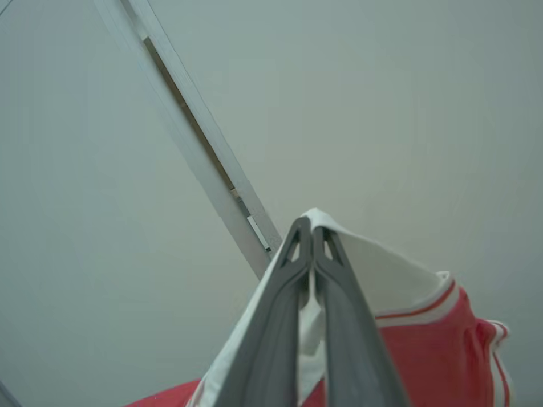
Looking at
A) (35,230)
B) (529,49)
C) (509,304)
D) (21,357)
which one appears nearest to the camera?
(529,49)

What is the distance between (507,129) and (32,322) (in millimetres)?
1118

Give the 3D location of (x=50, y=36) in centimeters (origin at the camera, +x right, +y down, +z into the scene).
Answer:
(-42.6, -32.2, 56.6)

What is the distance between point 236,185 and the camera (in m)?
0.514

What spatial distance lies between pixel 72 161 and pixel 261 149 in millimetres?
410

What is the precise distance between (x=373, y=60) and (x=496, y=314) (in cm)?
46.2

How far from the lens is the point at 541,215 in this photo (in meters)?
0.382

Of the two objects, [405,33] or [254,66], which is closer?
[405,33]

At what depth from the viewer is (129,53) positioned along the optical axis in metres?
0.517

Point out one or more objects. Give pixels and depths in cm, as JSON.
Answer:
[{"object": "slanted metal post", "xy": [194, 129], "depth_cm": 51.8}]

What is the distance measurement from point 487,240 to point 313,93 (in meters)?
0.361

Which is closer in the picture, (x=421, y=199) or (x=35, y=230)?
(x=421, y=199)

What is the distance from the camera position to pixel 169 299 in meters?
0.622

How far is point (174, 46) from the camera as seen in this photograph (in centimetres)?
48.7

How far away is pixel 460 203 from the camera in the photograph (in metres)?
0.413

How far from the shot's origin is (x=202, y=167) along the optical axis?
527 millimetres

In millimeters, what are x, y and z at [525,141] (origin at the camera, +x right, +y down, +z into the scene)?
(367, -90, 366)

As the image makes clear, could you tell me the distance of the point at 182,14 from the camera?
0.471 metres
